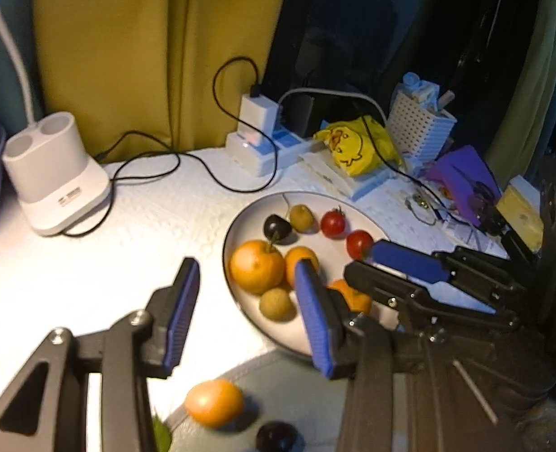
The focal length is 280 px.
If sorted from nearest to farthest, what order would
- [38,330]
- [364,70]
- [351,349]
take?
[351,349] → [38,330] → [364,70]

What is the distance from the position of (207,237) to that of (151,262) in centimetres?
6.1

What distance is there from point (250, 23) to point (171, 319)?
0.950ft

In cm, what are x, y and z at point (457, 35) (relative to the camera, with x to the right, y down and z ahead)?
(65.1, -61.5, 63.2)

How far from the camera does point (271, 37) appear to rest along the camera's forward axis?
0.853 ft

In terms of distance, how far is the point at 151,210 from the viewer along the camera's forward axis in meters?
0.264

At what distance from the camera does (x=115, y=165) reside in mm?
291

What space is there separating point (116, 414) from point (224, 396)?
118mm

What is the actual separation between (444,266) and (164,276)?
21.7 cm

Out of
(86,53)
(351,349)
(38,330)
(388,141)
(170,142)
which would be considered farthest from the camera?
(388,141)

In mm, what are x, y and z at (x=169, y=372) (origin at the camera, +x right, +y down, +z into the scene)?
(-30, 44, 69)

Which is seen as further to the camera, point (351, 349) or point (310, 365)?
point (310, 365)

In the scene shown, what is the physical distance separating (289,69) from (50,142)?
1.191 feet

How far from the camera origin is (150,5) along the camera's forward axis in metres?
0.166

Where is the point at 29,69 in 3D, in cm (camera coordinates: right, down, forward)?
(-24.2, -14.9, 15.5)

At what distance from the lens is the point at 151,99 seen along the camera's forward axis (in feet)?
0.862

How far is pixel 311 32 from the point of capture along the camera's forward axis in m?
0.395

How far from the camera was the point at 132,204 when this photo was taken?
0.263 m

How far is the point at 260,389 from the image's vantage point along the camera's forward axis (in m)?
0.177

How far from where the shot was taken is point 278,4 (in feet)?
0.726

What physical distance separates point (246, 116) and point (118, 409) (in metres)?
0.336

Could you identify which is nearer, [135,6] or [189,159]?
[135,6]

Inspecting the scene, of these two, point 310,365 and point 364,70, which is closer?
point 310,365
